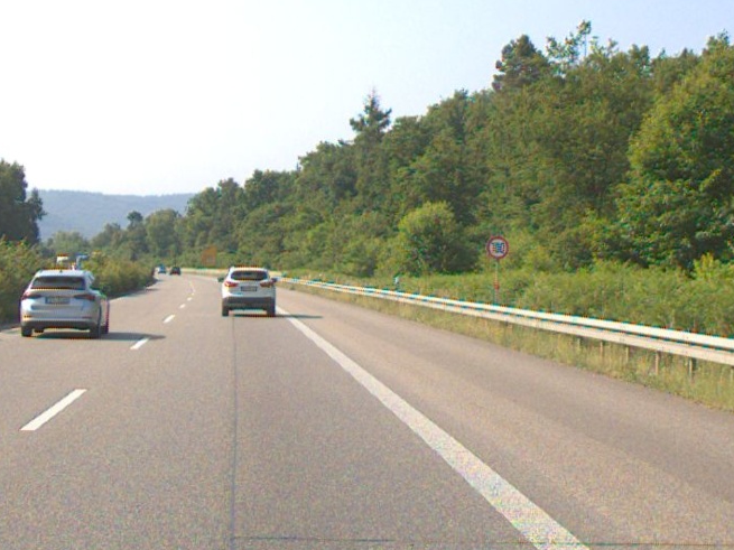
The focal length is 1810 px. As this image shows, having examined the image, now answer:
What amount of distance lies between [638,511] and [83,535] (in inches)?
148

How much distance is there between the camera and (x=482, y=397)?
75.0 ft

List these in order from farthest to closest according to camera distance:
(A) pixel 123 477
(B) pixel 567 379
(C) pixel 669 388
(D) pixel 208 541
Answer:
(B) pixel 567 379 > (C) pixel 669 388 > (A) pixel 123 477 > (D) pixel 208 541

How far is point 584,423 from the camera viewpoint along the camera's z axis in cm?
1889

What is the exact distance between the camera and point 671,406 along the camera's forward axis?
855 inches

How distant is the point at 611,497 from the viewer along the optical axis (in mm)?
12651

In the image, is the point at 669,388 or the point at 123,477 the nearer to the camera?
the point at 123,477

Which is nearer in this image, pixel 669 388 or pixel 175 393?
pixel 175 393

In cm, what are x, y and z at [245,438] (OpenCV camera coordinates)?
(-112, 144, 1673)

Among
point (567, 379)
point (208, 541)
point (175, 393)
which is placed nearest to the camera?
point (208, 541)

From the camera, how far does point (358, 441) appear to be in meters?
16.5

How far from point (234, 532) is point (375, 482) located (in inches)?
113

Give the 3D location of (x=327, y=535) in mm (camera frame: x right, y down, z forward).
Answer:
(-229, 1457, 10578)

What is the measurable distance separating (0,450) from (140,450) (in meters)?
1.18

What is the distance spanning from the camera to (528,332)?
37112 millimetres

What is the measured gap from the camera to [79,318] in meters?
38.1

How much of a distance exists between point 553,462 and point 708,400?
25.1 ft

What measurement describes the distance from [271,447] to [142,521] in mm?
4660

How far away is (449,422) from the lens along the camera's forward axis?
18.7 m

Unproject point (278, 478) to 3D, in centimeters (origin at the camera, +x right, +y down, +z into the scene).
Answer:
(-66, 145, 1345)

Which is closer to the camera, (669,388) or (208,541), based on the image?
(208,541)

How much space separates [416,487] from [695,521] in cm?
221

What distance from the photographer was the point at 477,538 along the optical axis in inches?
417
